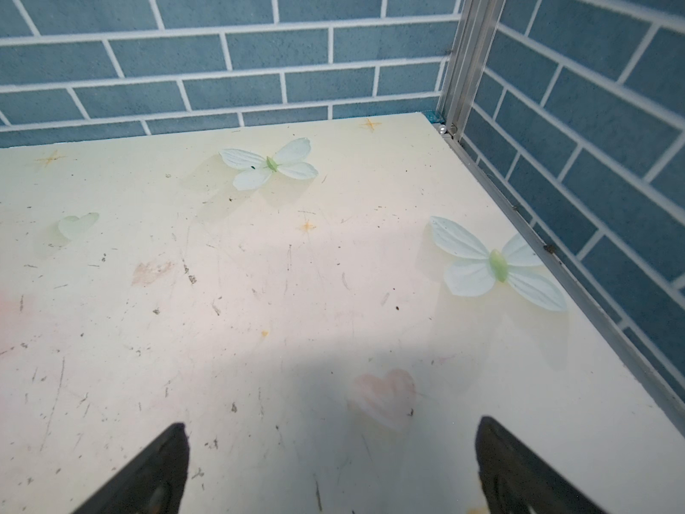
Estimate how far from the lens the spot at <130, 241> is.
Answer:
24.2cm.
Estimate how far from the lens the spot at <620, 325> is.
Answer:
26.2cm.
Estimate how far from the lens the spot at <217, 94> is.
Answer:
35.9cm.
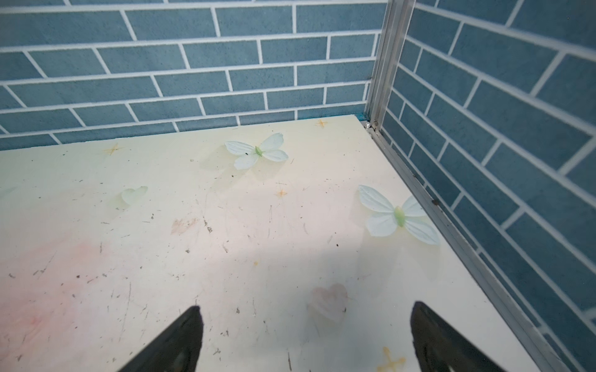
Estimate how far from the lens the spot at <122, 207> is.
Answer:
28.3cm.
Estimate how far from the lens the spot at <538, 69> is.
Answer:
19.6cm.
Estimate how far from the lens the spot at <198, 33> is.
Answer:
32.5cm.
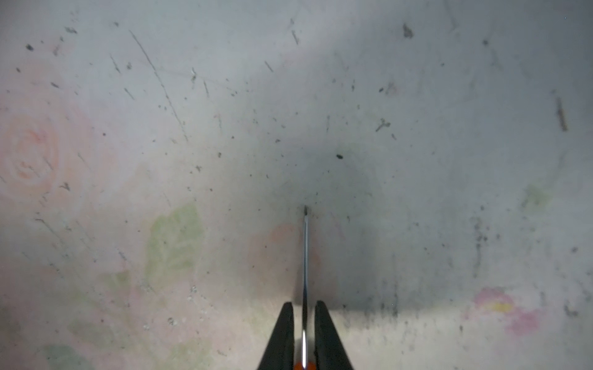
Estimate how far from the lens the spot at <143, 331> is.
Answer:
12.2cm.
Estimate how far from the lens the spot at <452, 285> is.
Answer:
9.0cm.
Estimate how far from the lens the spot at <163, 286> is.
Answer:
11.5cm.
